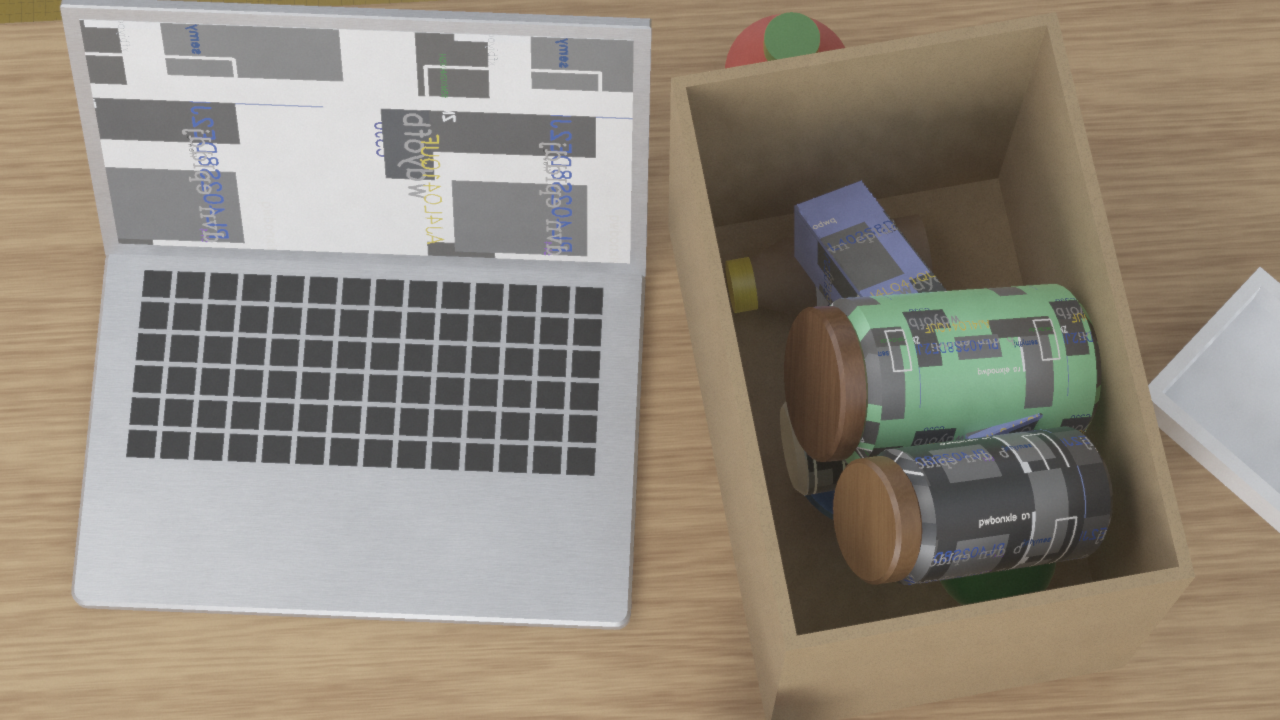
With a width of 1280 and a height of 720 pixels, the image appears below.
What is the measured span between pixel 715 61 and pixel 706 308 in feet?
0.84

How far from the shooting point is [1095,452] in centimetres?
144.3

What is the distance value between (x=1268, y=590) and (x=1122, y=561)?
134mm

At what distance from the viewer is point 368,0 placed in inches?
96.78

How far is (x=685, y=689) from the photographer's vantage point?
1.60 m

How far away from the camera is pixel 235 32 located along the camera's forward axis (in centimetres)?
152.7

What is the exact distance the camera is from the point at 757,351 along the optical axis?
5.419 feet

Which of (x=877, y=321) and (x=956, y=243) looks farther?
(x=956, y=243)

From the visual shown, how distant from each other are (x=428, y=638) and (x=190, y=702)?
0.443 feet

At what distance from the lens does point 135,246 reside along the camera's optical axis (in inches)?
65.18

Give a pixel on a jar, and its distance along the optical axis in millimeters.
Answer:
[972,506], 1401 millimeters

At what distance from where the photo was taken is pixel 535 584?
1602mm

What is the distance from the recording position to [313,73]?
154.7cm

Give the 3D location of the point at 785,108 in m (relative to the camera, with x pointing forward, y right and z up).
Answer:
(1.519, 0.076, 0.132)

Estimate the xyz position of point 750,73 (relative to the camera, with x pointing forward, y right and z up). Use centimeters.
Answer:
(146.8, 5.6, 14.5)

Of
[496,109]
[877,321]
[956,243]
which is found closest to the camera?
[877,321]

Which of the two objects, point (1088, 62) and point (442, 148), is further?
point (1088, 62)

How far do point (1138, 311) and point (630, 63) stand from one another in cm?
34.3
